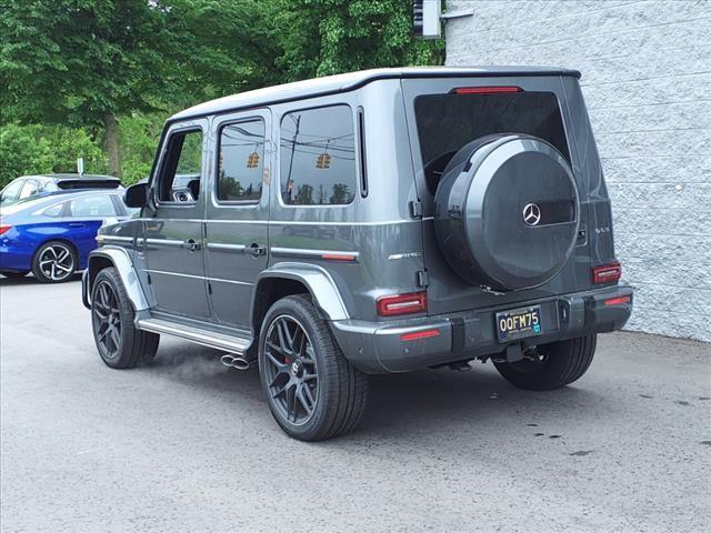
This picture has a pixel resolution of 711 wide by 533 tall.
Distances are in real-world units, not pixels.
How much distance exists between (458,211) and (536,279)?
2.04 ft

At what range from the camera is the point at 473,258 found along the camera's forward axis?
4.39 metres

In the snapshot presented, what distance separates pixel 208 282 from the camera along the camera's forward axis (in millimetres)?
5887

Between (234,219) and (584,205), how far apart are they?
86.6 inches

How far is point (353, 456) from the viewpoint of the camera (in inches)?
184

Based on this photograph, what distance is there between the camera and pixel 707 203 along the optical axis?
23.4 ft

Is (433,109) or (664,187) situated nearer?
(433,109)

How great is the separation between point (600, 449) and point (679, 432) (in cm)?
60

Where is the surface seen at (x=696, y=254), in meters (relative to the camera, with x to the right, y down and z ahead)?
(2.88, -0.10, 7.22)

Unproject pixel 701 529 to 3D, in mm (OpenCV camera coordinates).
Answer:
(1439, 1093, 3551)

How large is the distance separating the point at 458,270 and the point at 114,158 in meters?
21.2

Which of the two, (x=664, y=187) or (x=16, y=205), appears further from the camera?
(x=16, y=205)

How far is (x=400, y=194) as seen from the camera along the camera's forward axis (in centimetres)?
448

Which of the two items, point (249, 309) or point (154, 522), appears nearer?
point (154, 522)

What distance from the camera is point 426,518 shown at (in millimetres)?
3785

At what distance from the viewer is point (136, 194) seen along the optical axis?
6.57m

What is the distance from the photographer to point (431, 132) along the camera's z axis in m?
4.64

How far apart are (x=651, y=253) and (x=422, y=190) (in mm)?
3757

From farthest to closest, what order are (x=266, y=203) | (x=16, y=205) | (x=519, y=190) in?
1. (x=16, y=205)
2. (x=266, y=203)
3. (x=519, y=190)

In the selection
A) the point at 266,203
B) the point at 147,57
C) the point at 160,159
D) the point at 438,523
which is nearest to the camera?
the point at 438,523

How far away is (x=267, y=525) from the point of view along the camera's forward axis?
3.79 meters

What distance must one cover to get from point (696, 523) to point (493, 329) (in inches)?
58.3

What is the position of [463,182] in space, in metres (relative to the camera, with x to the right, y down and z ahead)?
(0.55, -0.43, 4.37)
